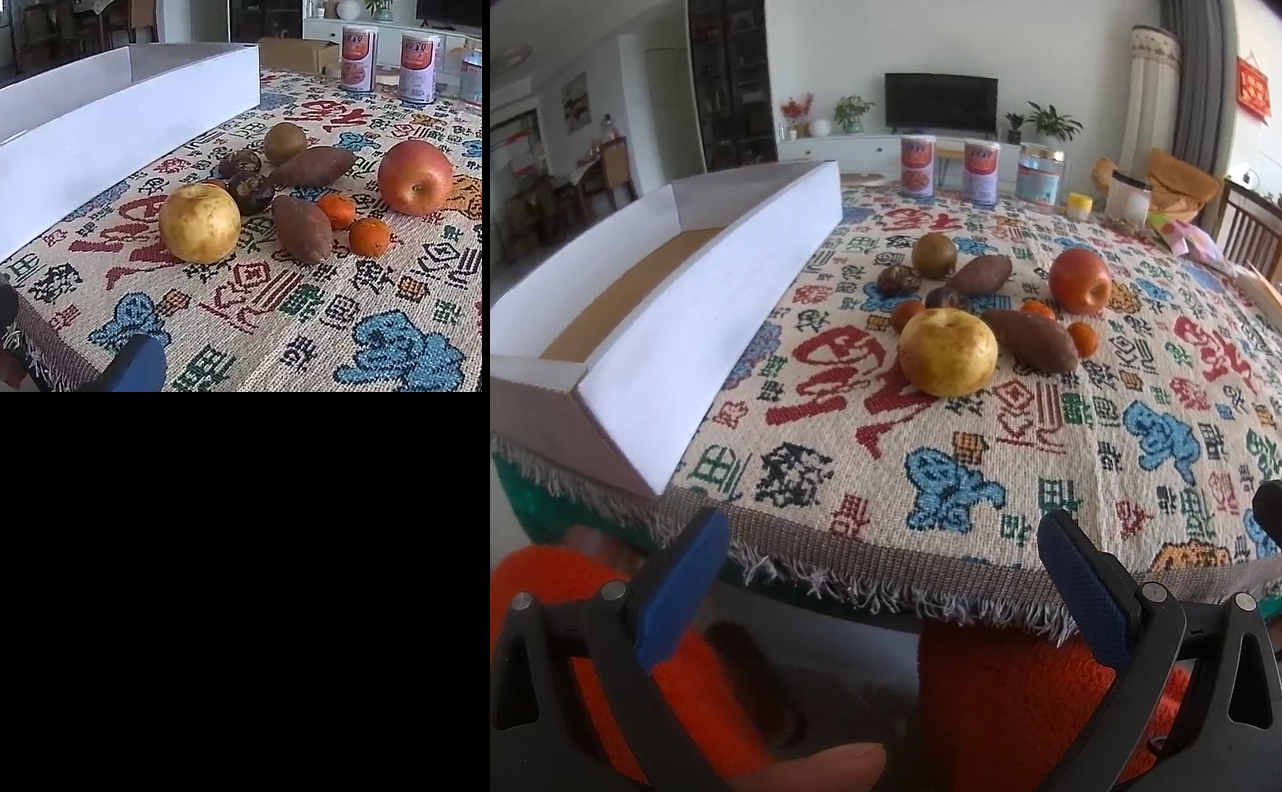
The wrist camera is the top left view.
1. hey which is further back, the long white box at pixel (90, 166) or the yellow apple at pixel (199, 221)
the long white box
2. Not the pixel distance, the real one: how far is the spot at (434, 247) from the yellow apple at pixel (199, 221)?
18.6 centimeters
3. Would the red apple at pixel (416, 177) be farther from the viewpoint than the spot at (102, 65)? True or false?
false
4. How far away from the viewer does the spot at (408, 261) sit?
29.3 centimeters
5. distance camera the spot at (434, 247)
30.5 centimeters
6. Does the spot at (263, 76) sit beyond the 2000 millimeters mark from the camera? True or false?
false
